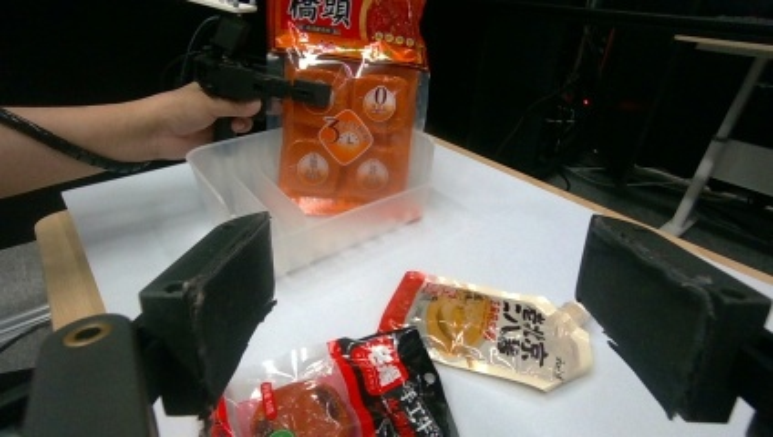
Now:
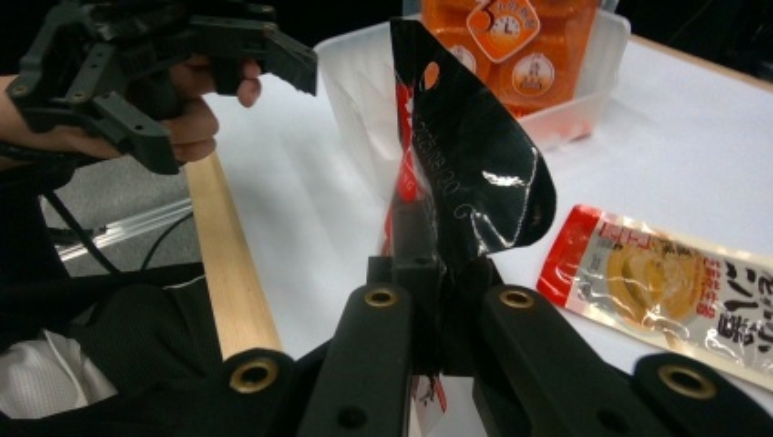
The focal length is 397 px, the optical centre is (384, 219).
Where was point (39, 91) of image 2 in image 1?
out of view
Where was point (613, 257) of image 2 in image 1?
[431, 306]
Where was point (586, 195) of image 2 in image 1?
[415, 264]
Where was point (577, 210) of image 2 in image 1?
[408, 275]
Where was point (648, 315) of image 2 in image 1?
[454, 345]
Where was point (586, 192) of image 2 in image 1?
[415, 261]
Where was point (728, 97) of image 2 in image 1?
[512, 190]
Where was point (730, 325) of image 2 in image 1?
[504, 343]
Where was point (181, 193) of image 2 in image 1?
[23, 304]
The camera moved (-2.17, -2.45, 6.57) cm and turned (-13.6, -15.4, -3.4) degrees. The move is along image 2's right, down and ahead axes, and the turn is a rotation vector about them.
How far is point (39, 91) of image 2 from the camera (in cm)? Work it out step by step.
Match in image 1: out of view, so can't triangulate
Depth by eye ≈ 17.5 cm
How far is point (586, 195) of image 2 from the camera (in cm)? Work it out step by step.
Match in image 1: (415, 264)
Lens distortion: small
With the camera's turn undone = (415, 264) rotated by (13.6, 15.4, 3.4) degrees = (528, 174)
Parallax in x = 528 − 586 = -58 px
Pixels from centre = 528 − 384 = 144 px
Depth = (focal length × move right − pixels from centre × move ahead) / parallax = (397 × (-2.17) − 144 × 6.57) / (-58) = (-861.49 − 946.08) / (-58) = -1807.57 / (-58) = 31.2 cm
